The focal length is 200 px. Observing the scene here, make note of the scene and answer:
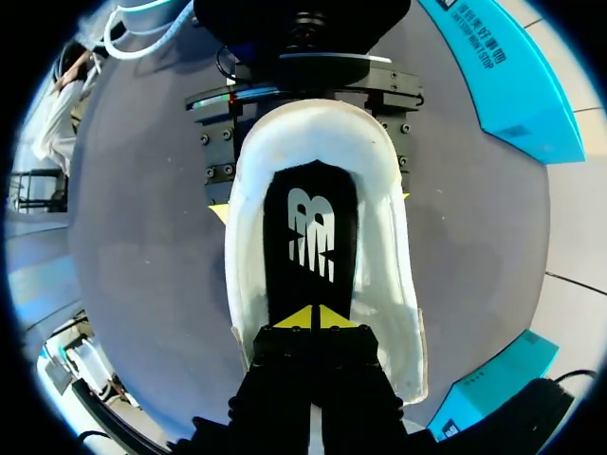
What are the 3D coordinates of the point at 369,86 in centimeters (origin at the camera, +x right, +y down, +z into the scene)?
(2.6, -7.1, 7.5)

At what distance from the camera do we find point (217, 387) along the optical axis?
171 millimetres

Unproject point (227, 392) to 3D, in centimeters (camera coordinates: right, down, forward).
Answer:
(-11.3, 20.3, 17.3)

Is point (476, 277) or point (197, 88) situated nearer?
point (197, 88)

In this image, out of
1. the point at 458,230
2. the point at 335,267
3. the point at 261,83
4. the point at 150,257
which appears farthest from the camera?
the point at 458,230

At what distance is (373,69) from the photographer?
0.232 feet

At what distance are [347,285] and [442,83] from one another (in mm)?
262

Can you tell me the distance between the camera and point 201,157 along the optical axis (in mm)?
146

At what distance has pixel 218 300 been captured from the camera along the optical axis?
16.1 cm

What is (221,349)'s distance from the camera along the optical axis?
16.6 centimetres

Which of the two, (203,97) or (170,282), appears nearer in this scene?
(203,97)

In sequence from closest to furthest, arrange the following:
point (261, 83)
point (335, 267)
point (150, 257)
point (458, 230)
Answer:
point (261, 83) < point (335, 267) < point (150, 257) < point (458, 230)

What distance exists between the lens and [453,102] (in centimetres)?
16.2

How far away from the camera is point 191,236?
0.501ft

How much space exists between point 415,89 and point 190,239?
0.20 meters

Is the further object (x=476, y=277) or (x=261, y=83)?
(x=476, y=277)

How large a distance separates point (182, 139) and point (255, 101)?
0.345 feet

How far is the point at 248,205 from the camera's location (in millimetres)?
73

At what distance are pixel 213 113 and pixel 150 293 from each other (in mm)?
192

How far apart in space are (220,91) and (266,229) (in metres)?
0.09

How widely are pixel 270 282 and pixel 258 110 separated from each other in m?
0.14

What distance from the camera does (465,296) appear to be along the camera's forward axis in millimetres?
190

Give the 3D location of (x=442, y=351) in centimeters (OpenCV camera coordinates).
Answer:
(17.1, 16.1, 19.7)
